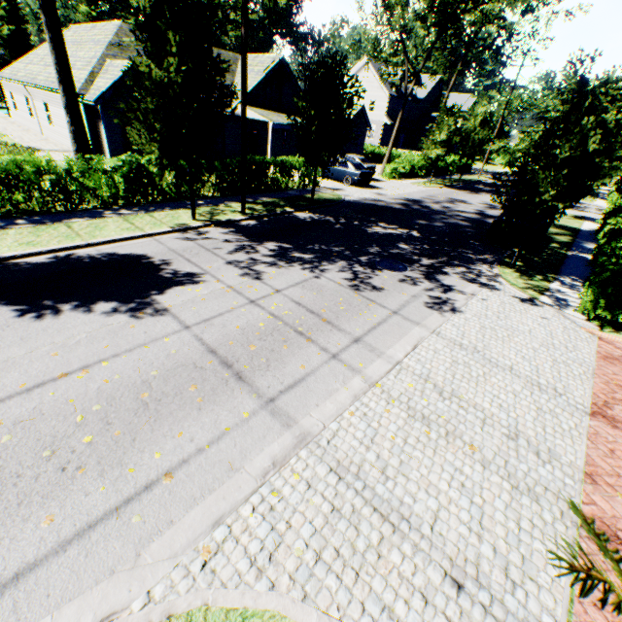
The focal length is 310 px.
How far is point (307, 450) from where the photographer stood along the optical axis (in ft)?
15.0

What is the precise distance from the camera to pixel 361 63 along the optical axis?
47.3 meters

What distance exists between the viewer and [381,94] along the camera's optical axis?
46875mm

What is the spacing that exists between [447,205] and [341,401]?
2054 cm

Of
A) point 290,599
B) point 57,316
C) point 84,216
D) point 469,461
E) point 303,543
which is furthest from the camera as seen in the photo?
point 84,216

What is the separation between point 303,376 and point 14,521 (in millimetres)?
4124

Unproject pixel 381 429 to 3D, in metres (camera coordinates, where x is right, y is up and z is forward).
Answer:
(1.15, -1.93, 5.08)

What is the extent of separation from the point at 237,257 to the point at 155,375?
5.47 meters

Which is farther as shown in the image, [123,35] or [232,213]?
[123,35]

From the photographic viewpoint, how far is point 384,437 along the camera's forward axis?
4941mm

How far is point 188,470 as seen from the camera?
4.14m

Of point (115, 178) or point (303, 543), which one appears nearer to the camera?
point (303, 543)

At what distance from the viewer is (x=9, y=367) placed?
5207 millimetres

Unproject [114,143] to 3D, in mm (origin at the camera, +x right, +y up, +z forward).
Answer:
(-11974, 10200, 18922)

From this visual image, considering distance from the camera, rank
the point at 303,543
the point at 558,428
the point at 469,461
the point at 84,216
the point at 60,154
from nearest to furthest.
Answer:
the point at 303,543 < the point at 469,461 < the point at 558,428 < the point at 84,216 < the point at 60,154

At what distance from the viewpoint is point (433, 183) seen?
29281 mm

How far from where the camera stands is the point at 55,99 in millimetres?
20578

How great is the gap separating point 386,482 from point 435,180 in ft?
109

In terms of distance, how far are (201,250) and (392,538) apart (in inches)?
363

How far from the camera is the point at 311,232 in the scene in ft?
42.9

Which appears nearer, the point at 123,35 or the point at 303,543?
the point at 303,543

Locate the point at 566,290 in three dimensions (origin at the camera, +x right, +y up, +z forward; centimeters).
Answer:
(902, 74, 1100)

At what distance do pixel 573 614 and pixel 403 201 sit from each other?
20.7 m
